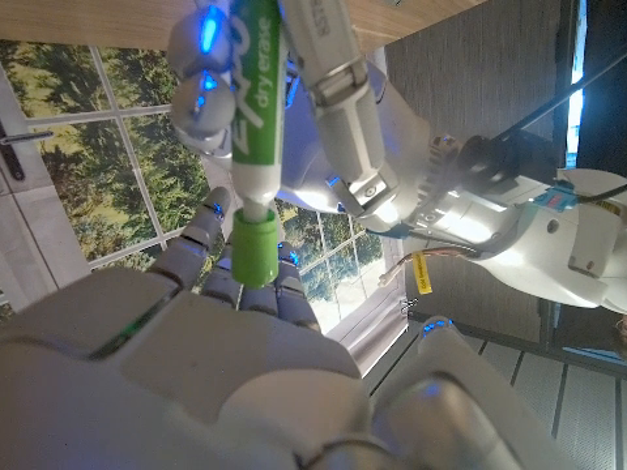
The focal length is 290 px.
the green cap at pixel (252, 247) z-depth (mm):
96
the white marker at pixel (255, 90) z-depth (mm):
80
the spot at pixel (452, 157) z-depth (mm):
179
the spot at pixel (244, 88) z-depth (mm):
79
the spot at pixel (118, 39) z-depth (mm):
422
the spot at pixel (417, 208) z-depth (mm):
185
